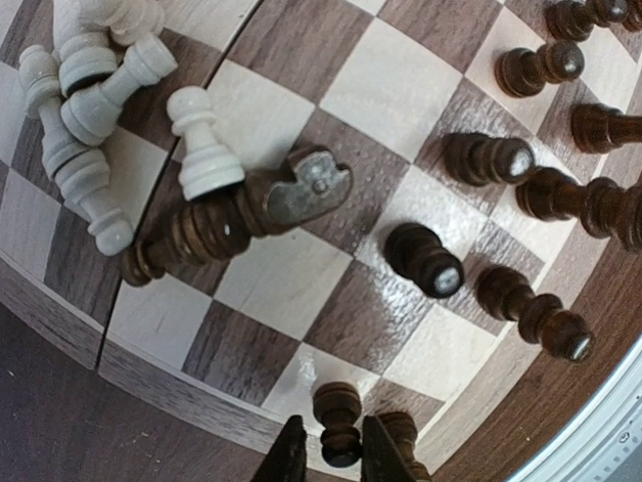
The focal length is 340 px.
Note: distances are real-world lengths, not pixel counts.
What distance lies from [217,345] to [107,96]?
0.078 meters

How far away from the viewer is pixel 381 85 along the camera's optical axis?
0.085 m

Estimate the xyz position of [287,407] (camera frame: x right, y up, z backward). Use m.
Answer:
(-0.012, -0.056, -0.107)

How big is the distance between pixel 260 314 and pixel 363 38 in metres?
0.083

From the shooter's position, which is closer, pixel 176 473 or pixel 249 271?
pixel 249 271

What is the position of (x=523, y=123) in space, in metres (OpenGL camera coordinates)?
(0.061, 0.036, -0.088)

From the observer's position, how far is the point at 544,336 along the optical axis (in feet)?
0.228

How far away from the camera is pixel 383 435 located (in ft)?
0.255

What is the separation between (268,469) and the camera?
0.064 meters

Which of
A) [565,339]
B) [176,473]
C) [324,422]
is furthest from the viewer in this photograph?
[176,473]

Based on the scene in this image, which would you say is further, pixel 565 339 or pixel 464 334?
pixel 464 334

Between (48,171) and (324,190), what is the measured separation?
0.075 m

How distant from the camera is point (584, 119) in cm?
8.3

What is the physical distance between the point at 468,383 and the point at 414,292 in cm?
4.5

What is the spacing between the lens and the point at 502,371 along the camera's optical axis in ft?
0.359

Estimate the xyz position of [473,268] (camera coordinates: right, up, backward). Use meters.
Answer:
(0.047, -0.008, -0.098)

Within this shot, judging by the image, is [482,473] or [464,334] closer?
[464,334]

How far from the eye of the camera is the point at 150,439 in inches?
5.54

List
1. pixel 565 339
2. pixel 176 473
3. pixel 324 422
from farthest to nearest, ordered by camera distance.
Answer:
pixel 176 473
pixel 324 422
pixel 565 339

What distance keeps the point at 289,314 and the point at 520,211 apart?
0.078 metres

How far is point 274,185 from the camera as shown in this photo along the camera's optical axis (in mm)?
75

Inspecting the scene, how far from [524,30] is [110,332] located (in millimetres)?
166

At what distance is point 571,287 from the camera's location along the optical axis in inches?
4.05
